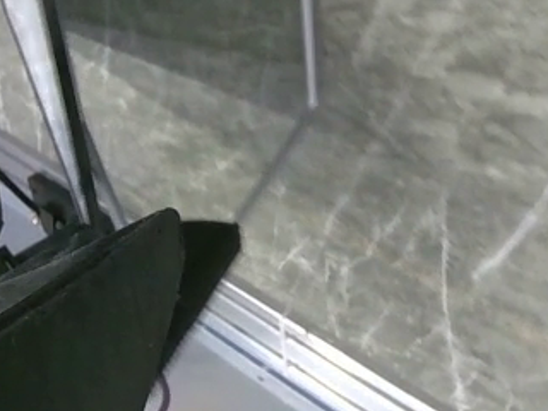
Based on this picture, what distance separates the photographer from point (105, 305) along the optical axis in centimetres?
12.0

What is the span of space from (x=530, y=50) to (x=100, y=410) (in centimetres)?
19.7

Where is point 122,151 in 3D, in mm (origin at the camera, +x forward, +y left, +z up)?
(519, 109, 41)

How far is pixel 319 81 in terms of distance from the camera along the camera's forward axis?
1.092ft

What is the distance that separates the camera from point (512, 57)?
0.248 m

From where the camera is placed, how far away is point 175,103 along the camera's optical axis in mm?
436

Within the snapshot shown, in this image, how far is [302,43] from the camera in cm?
32.8

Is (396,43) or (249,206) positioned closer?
(396,43)

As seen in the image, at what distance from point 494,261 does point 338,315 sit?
13.9cm

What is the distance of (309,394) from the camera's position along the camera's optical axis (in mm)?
499

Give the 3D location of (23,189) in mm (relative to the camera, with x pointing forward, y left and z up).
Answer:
(691, 235, 17)

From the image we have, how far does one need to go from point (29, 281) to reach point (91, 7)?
0.376m

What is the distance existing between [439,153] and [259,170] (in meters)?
0.137

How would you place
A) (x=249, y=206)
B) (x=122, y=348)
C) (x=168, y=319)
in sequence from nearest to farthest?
1. (x=122, y=348)
2. (x=168, y=319)
3. (x=249, y=206)

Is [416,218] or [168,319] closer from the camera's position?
[168,319]

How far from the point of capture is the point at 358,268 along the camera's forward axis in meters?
0.386

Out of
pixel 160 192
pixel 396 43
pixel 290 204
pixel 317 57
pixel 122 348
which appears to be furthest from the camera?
pixel 160 192

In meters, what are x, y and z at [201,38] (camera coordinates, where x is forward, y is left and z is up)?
(0.384, 0.040, 0.094)

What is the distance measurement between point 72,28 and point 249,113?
0.170 metres

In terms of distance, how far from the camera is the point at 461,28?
0.258 meters

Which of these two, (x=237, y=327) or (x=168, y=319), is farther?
(x=237, y=327)

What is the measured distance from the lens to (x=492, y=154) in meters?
0.278

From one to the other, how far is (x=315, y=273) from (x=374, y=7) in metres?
0.185
